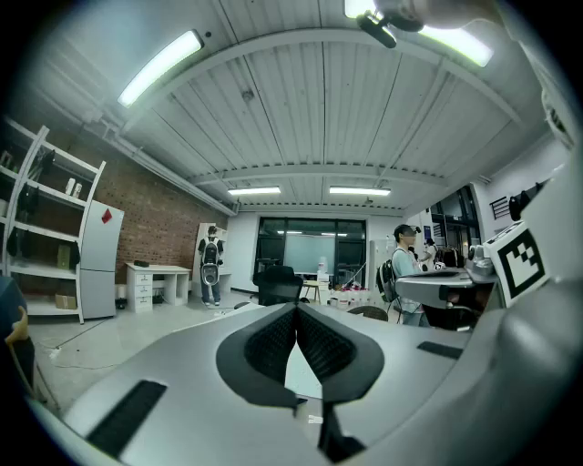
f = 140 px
Check the photo: how much farther is the surface at (194, 286) than the surface at (404, 186)? Measure in meters. Round it. Answer: 0.5
Tell me the distance from the camera to the surface at (302, 155). Measure in meters. Round it. Answer: 2.2
If you measured straight from the surface at (393, 167) to the surface at (194, 286) with a ruler, what would you get? Measure in meters. Round it. Answer: 5.2
From this vantage point, how far off is the surface at (312, 225)? Measure in meters. Round it. Answer: 4.5
i need the depth for the surface at (269, 199)
Measure in meters. Round it. Answer: 4.1
What's the distance from my viewpoint to the surface at (393, 167)? Measure in meters. Round it. Answer: 2.0
What's the camera depth reading for the surface at (256, 194)? Measure in meters. Round it. Answer: 3.8
